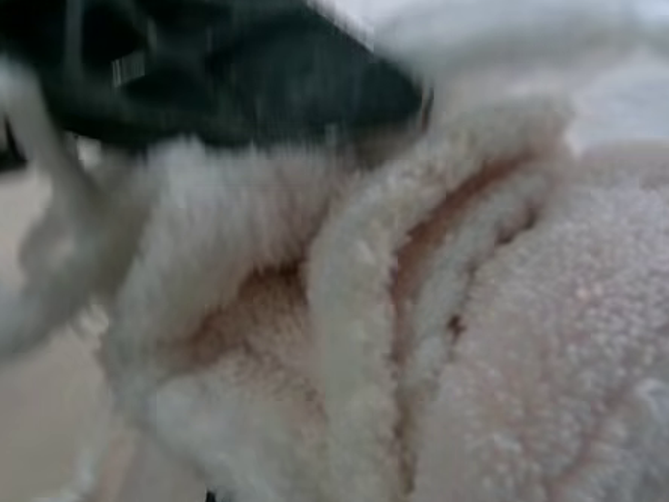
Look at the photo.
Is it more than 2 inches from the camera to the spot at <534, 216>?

Yes.

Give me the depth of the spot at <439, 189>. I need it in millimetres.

63 millimetres.

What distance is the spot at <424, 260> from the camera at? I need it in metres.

0.061 metres.

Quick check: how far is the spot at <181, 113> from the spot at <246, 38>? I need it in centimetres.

1.3 centimetres.

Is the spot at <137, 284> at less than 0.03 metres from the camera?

No.

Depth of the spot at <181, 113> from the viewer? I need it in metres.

0.071 metres.

